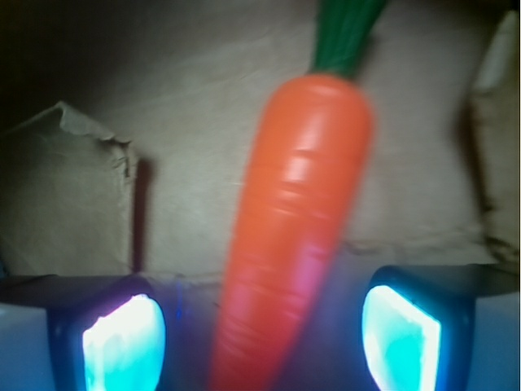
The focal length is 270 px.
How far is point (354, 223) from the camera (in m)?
0.077
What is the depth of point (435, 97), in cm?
7.8
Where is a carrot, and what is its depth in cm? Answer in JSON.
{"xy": [315, 129], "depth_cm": 6.0}
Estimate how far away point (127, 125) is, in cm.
8.5
